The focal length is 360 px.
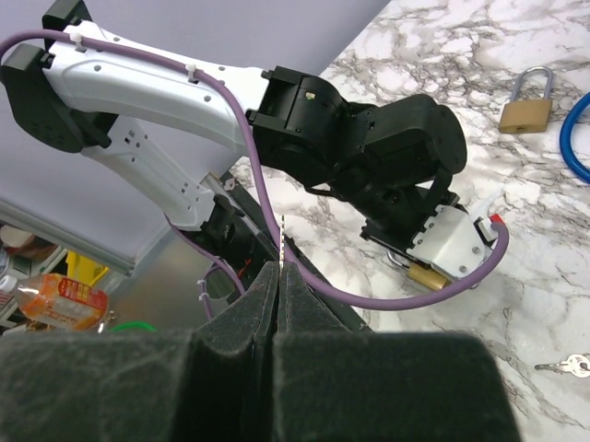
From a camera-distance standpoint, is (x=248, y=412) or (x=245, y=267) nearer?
(x=248, y=412)

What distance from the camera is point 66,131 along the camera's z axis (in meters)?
0.344

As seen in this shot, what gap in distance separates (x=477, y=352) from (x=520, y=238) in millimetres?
464

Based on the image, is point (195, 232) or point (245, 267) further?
point (245, 267)

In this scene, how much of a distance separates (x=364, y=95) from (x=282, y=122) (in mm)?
485

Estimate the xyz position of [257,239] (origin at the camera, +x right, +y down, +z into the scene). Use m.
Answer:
(-0.072, 0.031, 0.657)

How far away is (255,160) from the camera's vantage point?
0.294 m

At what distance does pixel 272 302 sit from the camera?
101 millimetres

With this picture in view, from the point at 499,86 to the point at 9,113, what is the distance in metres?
0.813

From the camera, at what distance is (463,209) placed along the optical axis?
1.197ft

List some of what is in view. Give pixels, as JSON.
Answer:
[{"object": "key", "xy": [282, 241]}]

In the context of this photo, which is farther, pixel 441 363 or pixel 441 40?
pixel 441 40

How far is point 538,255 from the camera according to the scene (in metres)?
0.405

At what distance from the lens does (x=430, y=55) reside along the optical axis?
664 mm

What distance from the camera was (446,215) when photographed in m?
0.339

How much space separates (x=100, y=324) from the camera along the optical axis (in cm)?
79.9

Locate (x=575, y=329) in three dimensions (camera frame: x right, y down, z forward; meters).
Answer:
(0.276, 0.105, 0.355)

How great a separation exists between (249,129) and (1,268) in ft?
7.797
